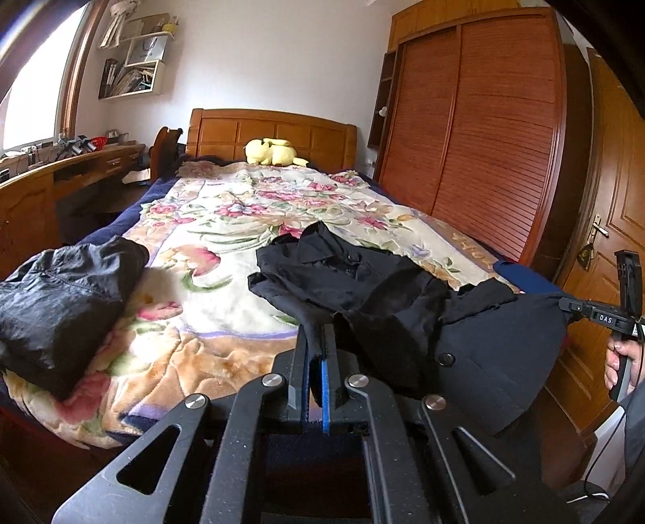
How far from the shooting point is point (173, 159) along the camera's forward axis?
1308mm

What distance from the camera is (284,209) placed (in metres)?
0.95

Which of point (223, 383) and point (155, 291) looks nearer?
point (223, 383)

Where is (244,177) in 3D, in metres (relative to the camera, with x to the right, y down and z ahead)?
(-0.423, -0.549, 1.361)

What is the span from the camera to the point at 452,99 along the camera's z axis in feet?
3.24

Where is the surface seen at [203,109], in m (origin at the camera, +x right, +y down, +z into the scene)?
(-0.873, -1.248, 1.489)

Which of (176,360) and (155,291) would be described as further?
(155,291)

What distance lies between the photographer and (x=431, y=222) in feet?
3.09

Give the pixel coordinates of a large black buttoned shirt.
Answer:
(363, 278)

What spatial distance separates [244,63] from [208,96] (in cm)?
39.6

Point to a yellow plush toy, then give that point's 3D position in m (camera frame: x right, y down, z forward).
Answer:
(270,152), at (-0.314, -0.822, 1.570)

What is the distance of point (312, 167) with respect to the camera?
169.8 centimetres

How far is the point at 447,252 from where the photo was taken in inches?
30.49

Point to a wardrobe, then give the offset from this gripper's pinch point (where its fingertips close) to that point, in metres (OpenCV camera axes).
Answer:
[483,133], offset (0.798, -0.689, 0.717)

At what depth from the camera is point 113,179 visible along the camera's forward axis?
1.11 m

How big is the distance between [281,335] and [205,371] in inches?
5.54

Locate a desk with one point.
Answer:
[61, 173]

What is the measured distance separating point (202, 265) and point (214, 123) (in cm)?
163.6

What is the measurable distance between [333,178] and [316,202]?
76.5 cm

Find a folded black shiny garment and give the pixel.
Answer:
(65,298)

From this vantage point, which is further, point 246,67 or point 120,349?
point 246,67

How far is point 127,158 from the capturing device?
124.9 cm
